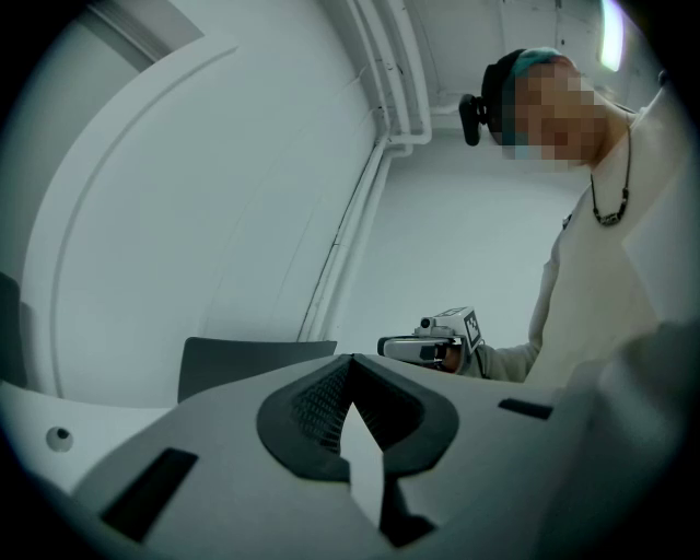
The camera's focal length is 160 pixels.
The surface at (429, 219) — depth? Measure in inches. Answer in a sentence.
In this image, the depth of the surface at (429, 219) is roughly 44.4 in.
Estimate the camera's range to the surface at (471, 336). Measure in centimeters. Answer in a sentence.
The distance from the camera to the surface at (471, 336) is 22.4 cm.
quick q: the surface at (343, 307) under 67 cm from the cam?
No
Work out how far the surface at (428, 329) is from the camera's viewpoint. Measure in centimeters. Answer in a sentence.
Along the camera's viewing axis, the surface at (428, 329) is 27.0 cm out.
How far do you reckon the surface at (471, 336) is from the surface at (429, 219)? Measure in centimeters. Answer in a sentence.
The distance separating the surface at (471, 336) and the surface at (429, 219) is roughly 111.1 cm.
